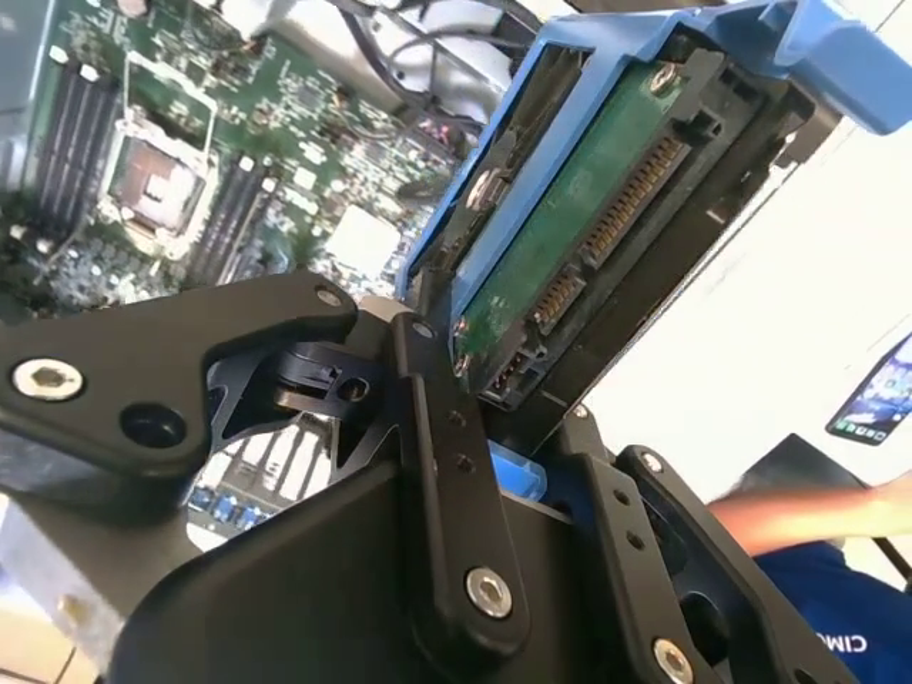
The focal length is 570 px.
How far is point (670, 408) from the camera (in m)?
0.556
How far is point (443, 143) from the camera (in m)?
0.426
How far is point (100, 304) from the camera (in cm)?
49.1
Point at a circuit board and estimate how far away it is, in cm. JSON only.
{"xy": [251, 110], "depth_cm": 41.3}
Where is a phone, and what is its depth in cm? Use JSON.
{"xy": [875, 409], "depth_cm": 68.3}
